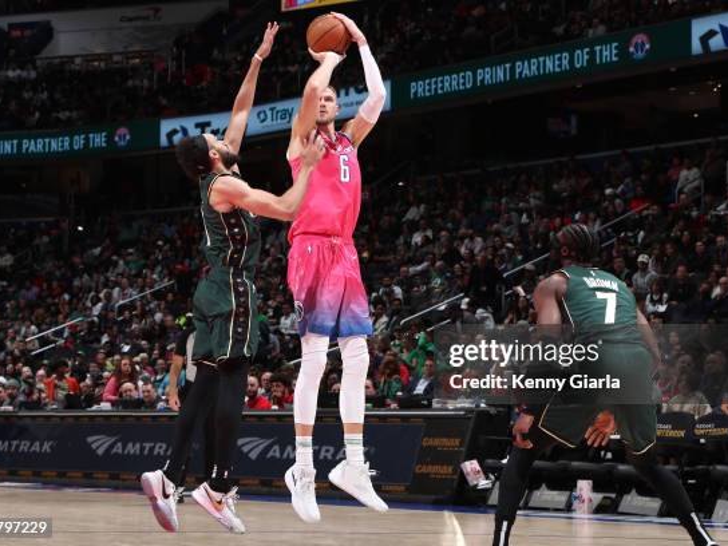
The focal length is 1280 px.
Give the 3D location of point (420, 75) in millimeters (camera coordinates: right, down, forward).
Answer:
(1165, -4044, 26144)

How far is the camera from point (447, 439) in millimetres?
12042

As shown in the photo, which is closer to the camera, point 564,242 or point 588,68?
point 564,242

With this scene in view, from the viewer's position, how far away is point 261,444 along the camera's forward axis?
1360cm

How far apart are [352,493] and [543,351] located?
6.69 feet

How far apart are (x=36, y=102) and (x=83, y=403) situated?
67.4 ft

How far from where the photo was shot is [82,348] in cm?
2731

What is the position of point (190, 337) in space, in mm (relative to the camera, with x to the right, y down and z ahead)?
(-1515, 567, 11152)

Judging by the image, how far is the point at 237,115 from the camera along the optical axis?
7.73 metres

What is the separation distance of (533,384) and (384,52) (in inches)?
863

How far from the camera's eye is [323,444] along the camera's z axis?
1294 centimetres

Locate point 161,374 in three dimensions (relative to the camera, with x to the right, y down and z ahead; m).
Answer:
(-3.15, 1.57, 19.80)

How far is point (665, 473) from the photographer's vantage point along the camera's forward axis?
6435 mm

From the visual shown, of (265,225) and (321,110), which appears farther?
(265,225)

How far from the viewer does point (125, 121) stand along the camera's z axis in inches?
1310

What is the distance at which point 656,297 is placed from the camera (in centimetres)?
1668

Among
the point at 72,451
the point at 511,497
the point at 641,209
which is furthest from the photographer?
the point at 641,209

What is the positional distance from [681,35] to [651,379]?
622 inches

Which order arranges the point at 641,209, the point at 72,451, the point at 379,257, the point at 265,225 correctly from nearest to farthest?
the point at 72,451, the point at 641,209, the point at 379,257, the point at 265,225

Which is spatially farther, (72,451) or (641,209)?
(641,209)

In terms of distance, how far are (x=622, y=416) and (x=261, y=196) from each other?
2198mm

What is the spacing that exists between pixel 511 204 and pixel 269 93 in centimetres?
848

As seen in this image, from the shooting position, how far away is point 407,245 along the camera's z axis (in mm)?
24956
